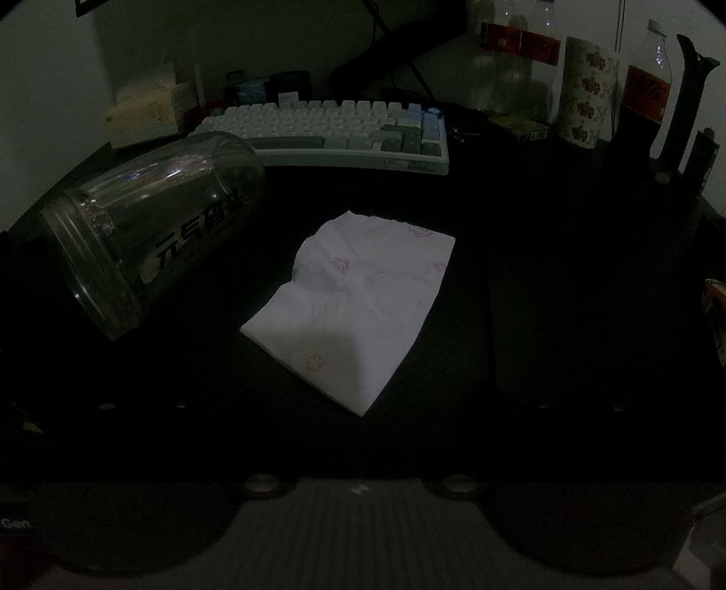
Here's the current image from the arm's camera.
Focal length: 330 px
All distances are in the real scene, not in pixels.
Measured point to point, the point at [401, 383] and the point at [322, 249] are 90 mm apart.
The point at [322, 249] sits 195 mm from the camera.
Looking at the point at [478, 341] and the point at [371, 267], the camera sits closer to the point at [478, 341].
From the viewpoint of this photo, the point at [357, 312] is 178 mm away.
